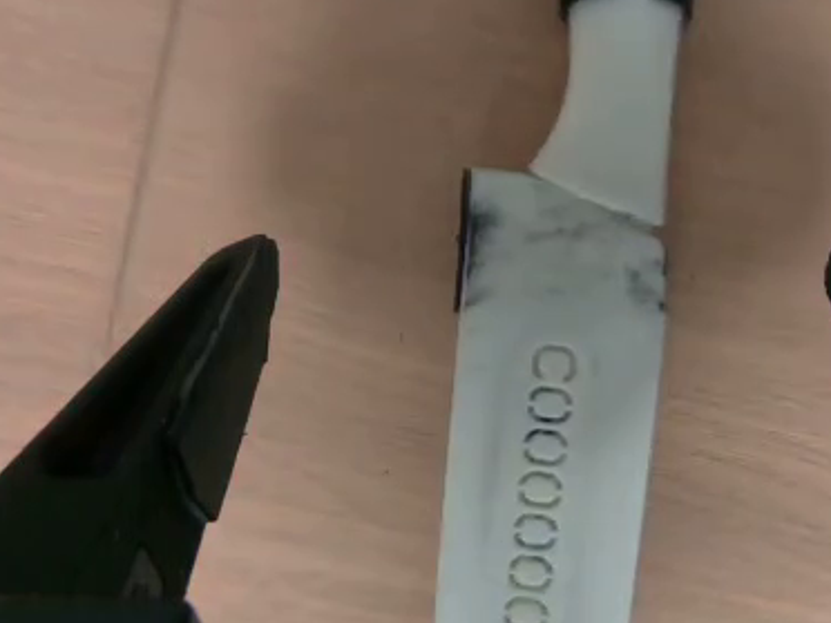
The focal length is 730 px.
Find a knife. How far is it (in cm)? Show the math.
Pixel: (559, 244)
Edge pixels: (461, 260), (663, 278)
Size in pixels = √((663 - 461)² + (278 - 260)²) = 203 px
True size ≈ 4.7 cm
Distance = focal length × true size / size in pixels = 730 × 4.7 / 203 = 16.9 cm
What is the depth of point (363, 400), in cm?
17.7
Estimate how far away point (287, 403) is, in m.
0.18
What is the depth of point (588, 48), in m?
0.16
